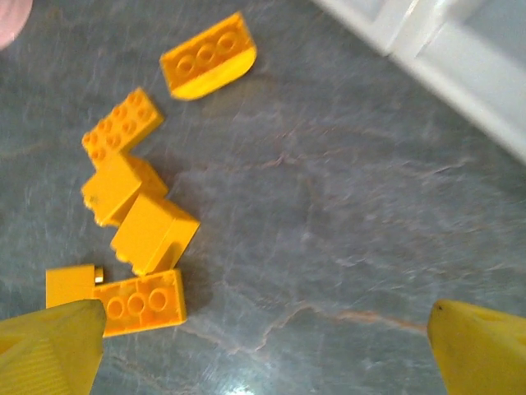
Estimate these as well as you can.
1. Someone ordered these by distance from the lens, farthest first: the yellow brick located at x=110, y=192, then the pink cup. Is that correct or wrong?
wrong
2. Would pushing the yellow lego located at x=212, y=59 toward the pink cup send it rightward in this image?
no
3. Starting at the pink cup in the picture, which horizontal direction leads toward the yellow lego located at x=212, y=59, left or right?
right
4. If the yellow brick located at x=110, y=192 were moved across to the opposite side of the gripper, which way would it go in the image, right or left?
right
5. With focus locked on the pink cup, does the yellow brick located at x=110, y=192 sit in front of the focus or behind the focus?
in front of the focus
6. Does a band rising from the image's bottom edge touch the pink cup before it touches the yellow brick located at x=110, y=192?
no
